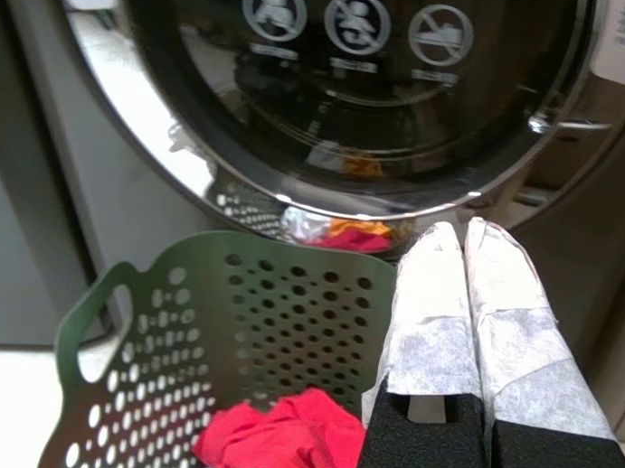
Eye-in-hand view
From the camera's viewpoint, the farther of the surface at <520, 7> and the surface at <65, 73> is the surface at <65, 73>.
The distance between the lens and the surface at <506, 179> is 0.583 m.
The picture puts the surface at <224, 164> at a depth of 0.631 m.
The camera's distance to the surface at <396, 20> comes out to 0.521 m.
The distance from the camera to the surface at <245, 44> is 0.565 m.
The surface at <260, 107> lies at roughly 0.601 m from the camera.
